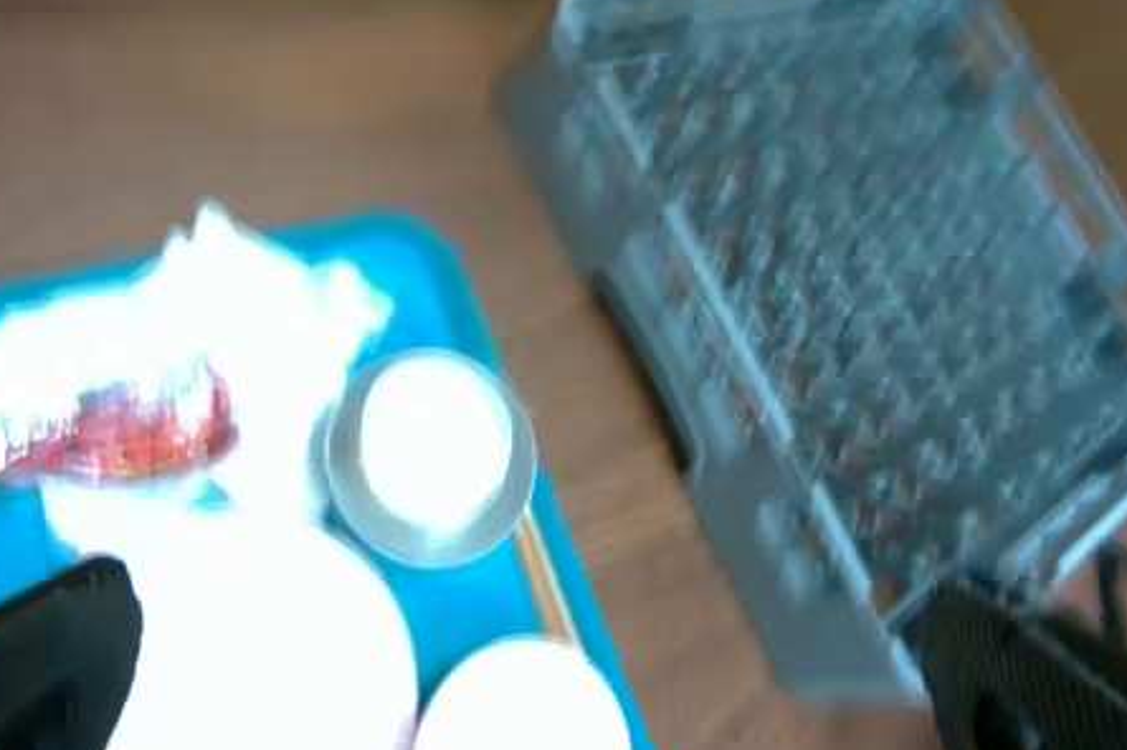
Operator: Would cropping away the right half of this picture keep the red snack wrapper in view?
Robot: yes
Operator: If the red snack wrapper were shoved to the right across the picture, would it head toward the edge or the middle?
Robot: the middle
